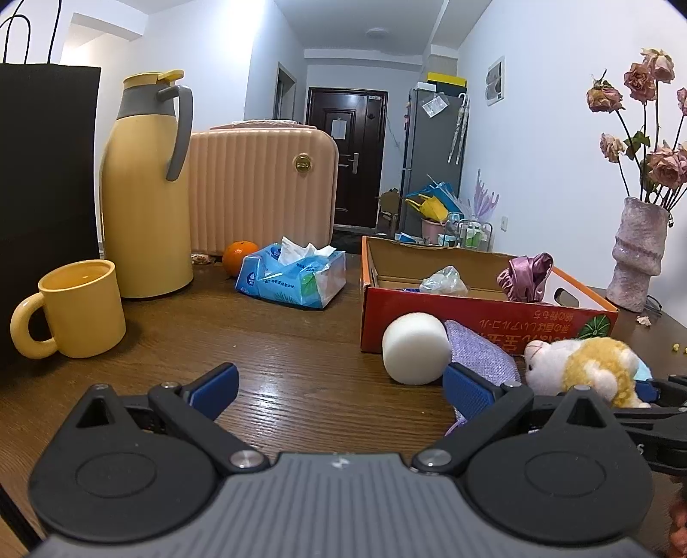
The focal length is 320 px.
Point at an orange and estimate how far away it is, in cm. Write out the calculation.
Position in the image: (235, 253)
Opposite edges: (225, 270), (248, 241)
Span in the image = √((248 - 225)² + (270 - 241)²) = 37 px
Actual span ≈ 5.7 cm
Distance from the camera = focal length × actual span / span in the image = 320 × 5.7 / 37 = 49.3 cm
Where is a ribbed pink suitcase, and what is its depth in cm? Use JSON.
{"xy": [261, 181], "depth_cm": 49.2}
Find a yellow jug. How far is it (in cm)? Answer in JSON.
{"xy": [144, 177], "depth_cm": 32.9}
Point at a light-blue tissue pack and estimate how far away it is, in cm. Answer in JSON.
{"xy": [308, 281], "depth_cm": 39.4}
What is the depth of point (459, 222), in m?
1.95
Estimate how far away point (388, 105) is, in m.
4.14
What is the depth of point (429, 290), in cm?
39.2
